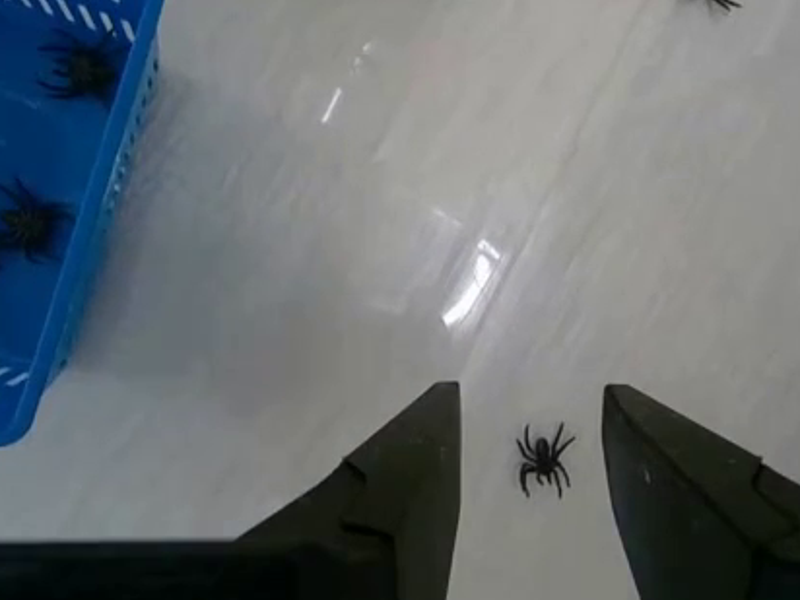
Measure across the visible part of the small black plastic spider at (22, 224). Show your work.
True span: about 2.0 cm
Edges: (10, 247), (36, 199)
Span in the image = sqrt((36 - 10)^2 + (247 - 199)^2) = 55 px
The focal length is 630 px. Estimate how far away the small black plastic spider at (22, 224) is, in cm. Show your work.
Depth = focal length * true span / span in the image = 630 * 2.0 / 55 = 22.9 cm
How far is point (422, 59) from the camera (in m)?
0.267
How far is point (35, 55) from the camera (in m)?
0.229
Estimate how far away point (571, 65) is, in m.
0.284
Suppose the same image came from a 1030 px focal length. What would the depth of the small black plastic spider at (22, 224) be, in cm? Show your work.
Depth = focal length * true span / span in the image = 1030 * 2.0 / 55 = 37.5 cm
